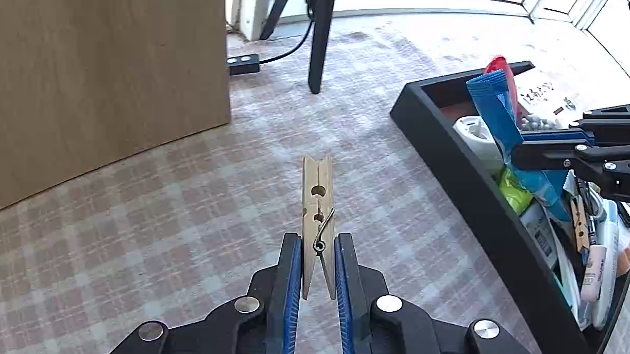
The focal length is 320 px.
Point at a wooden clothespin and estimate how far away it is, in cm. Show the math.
Position in the image: (317, 213)
Edges: (302, 228), (333, 227)
Size in pixels = √((333 − 302)² + (228 − 227)²) = 31 px
Physical size ≈ 1.1 cm
Distance = focal length × physical size ÷ size in pixels = 320 × 1.1 ÷ 31 = 11.4 cm
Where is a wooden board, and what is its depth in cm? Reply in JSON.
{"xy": [70, 46], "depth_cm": 15.2}
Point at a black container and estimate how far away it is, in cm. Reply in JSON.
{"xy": [425, 111], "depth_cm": 27.4}
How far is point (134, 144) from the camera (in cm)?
23.0
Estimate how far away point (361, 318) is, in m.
0.071
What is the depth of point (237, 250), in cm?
20.7
